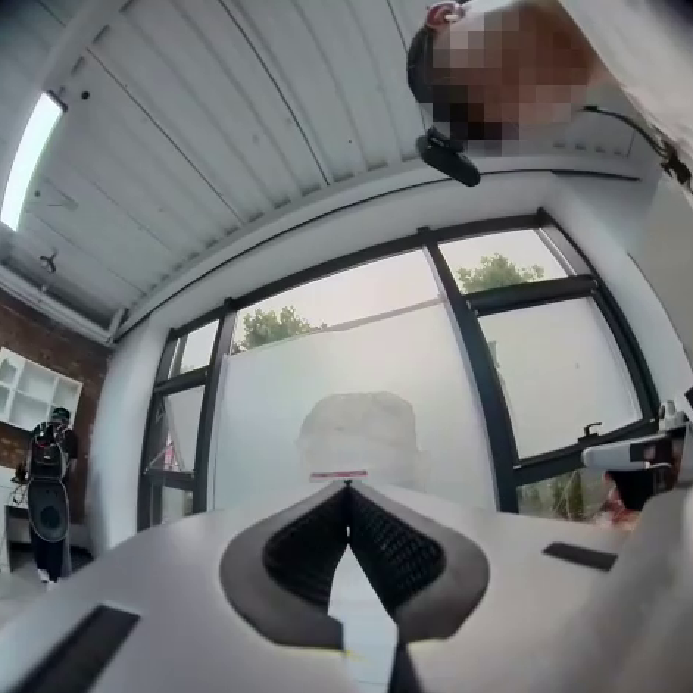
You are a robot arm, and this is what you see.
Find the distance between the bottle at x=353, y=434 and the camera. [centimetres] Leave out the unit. 41.1
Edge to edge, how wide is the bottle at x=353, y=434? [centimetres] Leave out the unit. 14.8
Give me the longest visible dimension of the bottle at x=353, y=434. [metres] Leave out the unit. 0.251
